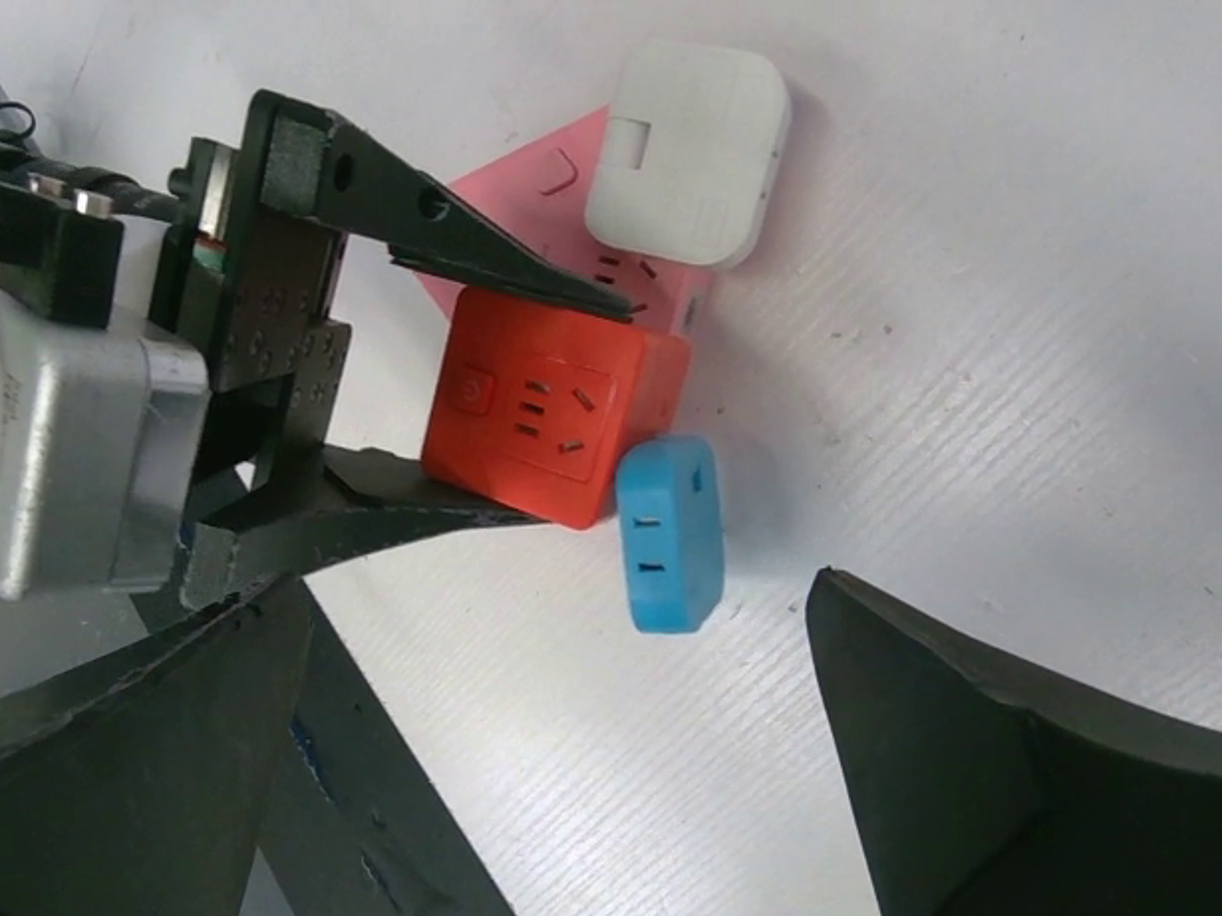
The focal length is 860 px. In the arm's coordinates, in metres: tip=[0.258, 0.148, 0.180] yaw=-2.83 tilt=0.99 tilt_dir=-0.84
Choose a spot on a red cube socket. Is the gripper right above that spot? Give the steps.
Red cube socket: at (557, 378)
Where the gripper would land: (825, 531)
Error right in the image ≈ -0.050 m
Error up in the image ≈ 0.047 m
Image right, in the arm's axes = (cos(yaw), sin(yaw)) = (cos(-2.83), sin(-2.83)) = (-0.952, -0.307)
Image up, in the arm's axes = (-sin(yaw), cos(yaw)) = (0.307, -0.952)
Move = error right × image right + error up × image up = -0.050 × (-0.952, -0.307) + 0.047 × (0.307, -0.952) = (0.062, -0.029) m
New position = tip + move = (0.258, 0.148) + (0.062, -0.029) = (0.320, 0.119) m
Length of the move = √(0.062² + (-0.029)²) = 0.068 m
Lined up (within 0.02 m)? 0.068 ≥ 0.02, so no
